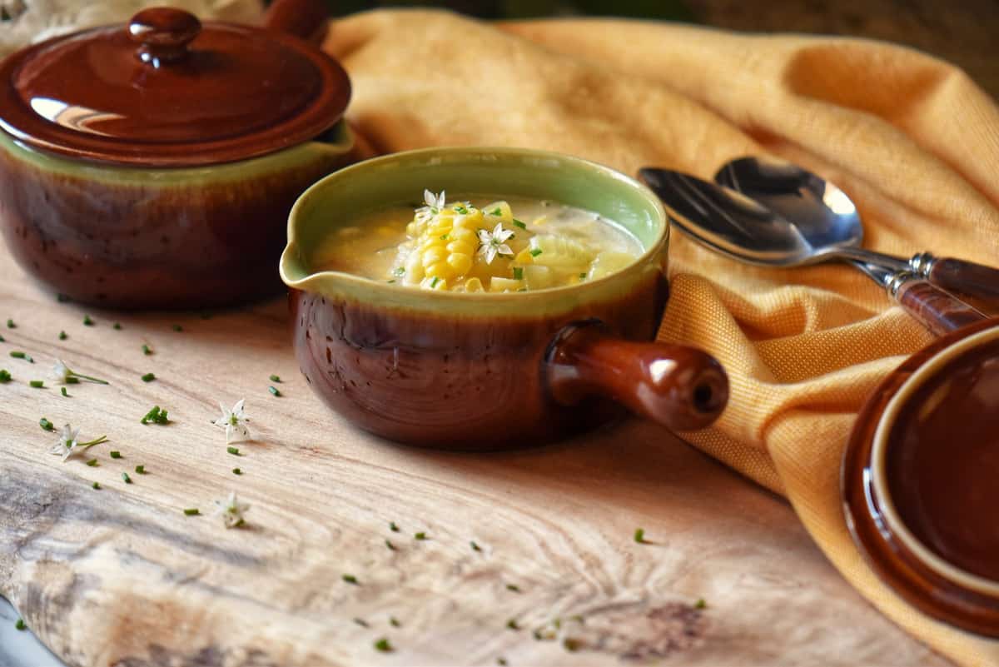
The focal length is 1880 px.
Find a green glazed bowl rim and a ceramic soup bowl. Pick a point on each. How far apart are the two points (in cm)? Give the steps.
Green glazed bowl rim: pixel (465, 299), depth ≈ 58.9 cm
Ceramic soup bowl: pixel (490, 334), depth ≈ 59.3 cm
Offset across the image ≈ 1.3 cm
Depth offset = 59.3 − 58.9 = 0.4 cm
Distance = √(offset across the image² + depth offset²) = √(1.3² + 0.4²) = 1.4 cm
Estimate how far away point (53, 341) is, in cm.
69.9
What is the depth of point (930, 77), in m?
0.78
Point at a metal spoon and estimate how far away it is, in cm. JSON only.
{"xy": [788, 245], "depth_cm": 73.1}
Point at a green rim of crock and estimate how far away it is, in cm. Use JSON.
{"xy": [474, 180], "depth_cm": 69.4}
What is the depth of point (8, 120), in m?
0.68
